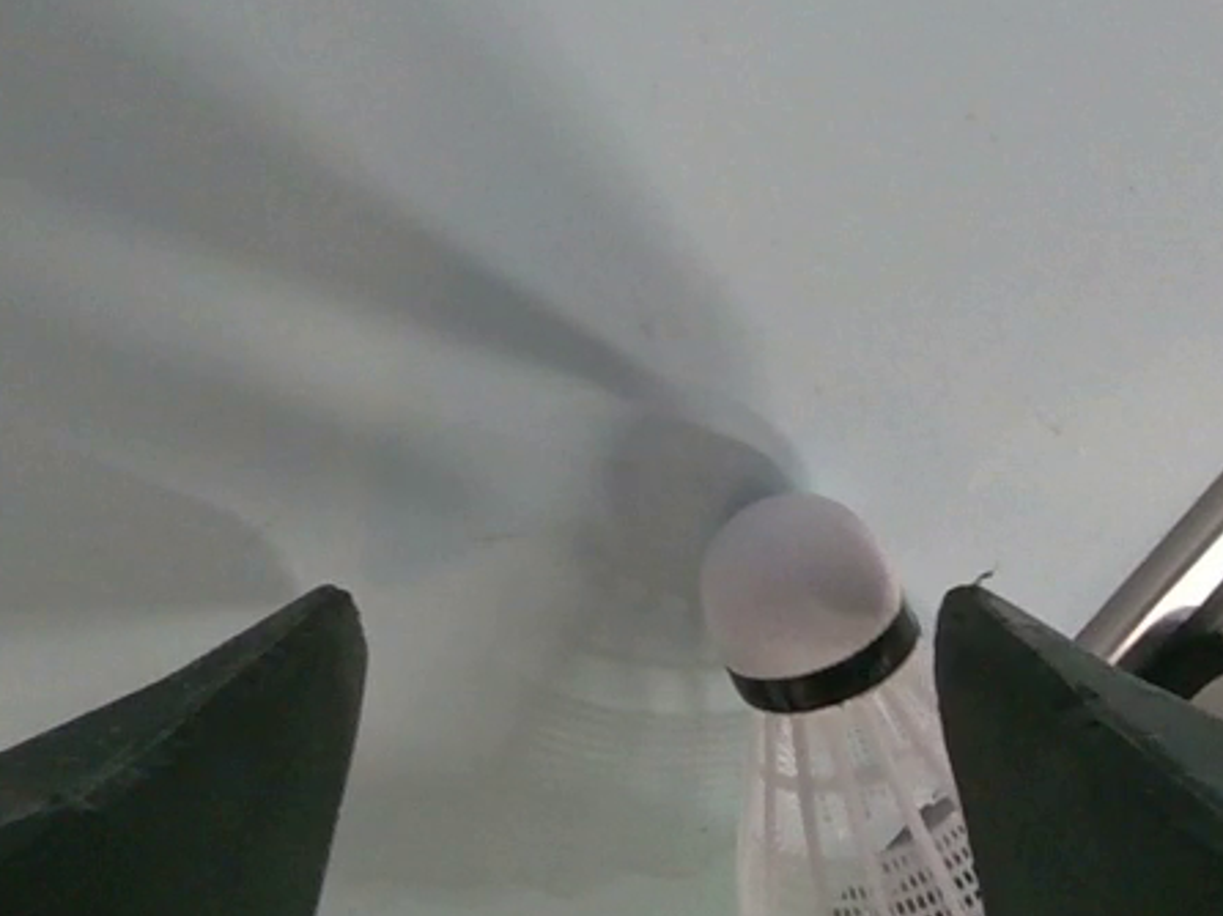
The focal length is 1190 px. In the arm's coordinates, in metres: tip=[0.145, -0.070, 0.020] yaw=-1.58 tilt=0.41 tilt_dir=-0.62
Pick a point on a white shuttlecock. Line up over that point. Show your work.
White shuttlecock: pixel (821, 593)
Spot straight below the gripper: (613, 539)
Offset right in the image ≈ 0.024 m
Offset up in the image ≈ 0.000 m
Image right, in the arm's axes = (cos(yaw), sin(yaw)) = (cos(-1.58), sin(-1.58)) = (-0.009, -1.000)
Image up, in the arm's axes = (-sin(yaw), cos(yaw)) = (1.000, -0.009)
Move = offset right × image right + offset up × image up = 0.024 × (-0.009, -1.000) + 0.000 × (1.000, -0.009) = (0.000, -0.024) m
Goal = tip + move = (0.145, -0.070) + (0.000, -0.024) = (0.145, -0.094) m
Distance to move = √(0.000² + (-0.024)²) = 0.024 m
Lined up before the move (within 0.02 m)? 0.024 ≥ 0.02, so no
